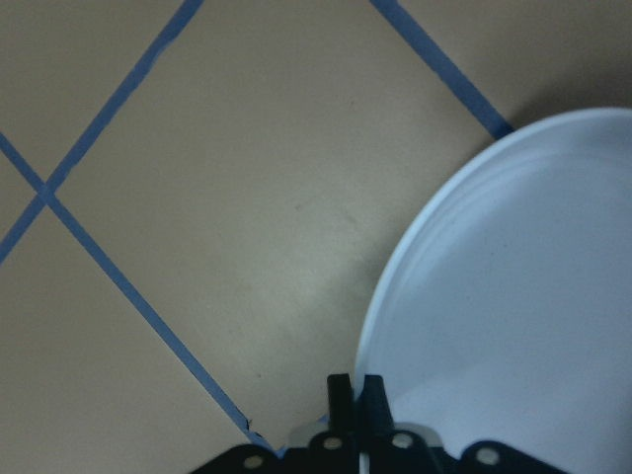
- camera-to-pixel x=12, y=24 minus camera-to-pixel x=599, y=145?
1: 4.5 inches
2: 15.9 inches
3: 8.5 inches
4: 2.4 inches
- 1
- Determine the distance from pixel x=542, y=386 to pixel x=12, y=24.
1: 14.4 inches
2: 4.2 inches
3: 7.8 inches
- 1
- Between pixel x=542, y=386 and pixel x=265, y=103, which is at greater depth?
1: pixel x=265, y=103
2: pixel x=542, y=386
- 1
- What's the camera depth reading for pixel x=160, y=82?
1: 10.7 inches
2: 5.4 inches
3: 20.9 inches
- 1
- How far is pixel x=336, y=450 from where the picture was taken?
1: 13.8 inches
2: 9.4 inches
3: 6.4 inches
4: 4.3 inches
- 4
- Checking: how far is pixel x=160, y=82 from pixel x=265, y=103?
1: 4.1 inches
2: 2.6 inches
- 2
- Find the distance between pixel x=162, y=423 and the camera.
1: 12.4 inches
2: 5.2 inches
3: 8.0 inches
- 1
